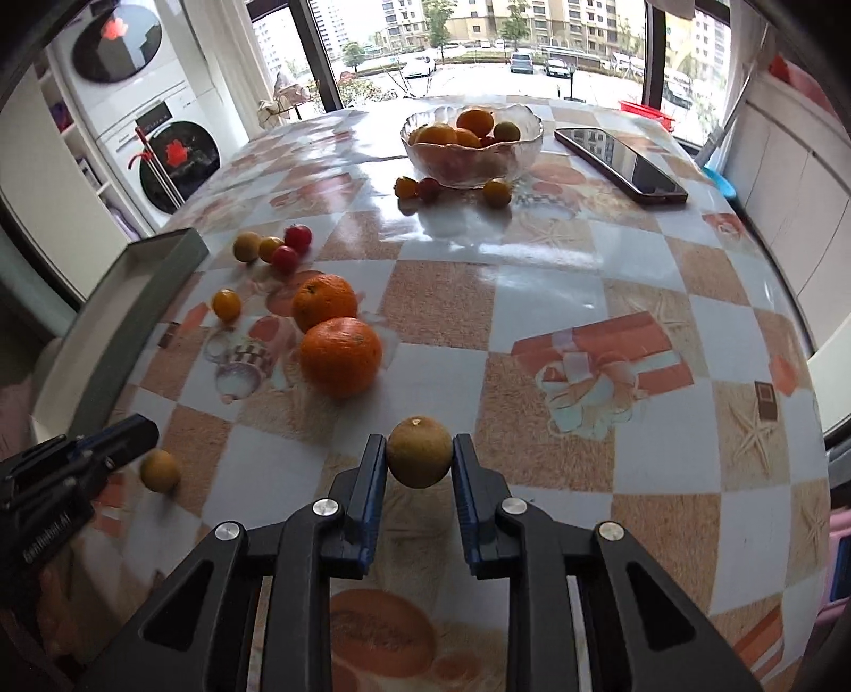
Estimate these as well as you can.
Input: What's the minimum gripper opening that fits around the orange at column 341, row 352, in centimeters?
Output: 3.8 centimeters
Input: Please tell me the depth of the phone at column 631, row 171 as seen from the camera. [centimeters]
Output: 21.9 centimeters
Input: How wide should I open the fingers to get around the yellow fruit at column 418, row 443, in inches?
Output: 0.9 inches
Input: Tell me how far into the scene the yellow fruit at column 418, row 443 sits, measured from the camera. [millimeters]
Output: 103 millimeters
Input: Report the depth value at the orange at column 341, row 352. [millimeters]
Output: 140 millimeters
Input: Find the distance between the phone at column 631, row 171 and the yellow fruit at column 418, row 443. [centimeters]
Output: 31.1 centimeters
